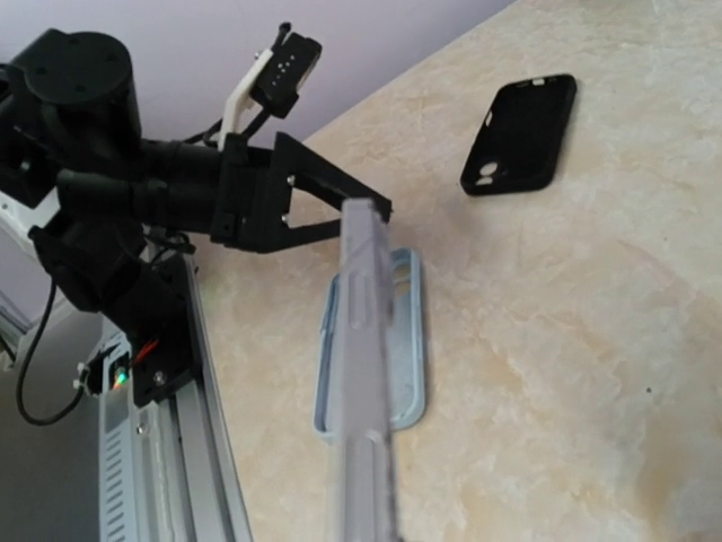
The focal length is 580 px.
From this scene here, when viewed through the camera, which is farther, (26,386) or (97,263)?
(26,386)

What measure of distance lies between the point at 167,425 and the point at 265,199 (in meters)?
0.237

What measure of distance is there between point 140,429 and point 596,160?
418mm

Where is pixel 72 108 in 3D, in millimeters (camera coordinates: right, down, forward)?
(-140, -80, 262)

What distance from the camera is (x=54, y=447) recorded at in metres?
0.498

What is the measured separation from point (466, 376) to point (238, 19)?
49.7cm

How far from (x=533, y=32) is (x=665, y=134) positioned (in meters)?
0.263

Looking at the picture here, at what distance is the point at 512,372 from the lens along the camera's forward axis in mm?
327

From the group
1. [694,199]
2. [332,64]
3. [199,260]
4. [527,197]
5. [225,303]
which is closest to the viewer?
[694,199]

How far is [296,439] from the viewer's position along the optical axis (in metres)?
0.372

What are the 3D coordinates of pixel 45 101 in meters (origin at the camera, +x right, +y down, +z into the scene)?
(-0.154, -0.084, 0.258)

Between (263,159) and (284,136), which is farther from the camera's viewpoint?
(263,159)

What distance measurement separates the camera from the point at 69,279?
17.26 inches

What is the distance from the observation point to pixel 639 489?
24.5cm

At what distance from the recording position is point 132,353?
52.6 cm

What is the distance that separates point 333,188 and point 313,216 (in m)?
0.226

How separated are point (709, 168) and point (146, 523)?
0.462m

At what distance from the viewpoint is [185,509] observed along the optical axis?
1.231 ft

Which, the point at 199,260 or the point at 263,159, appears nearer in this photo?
the point at 263,159

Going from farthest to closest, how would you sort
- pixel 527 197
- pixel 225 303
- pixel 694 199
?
pixel 225 303, pixel 527 197, pixel 694 199

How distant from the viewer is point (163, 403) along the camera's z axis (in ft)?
1.528

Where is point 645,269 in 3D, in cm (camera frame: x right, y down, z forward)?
(17.5, -0.1, 32.6)

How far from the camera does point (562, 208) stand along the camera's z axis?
1.295 feet
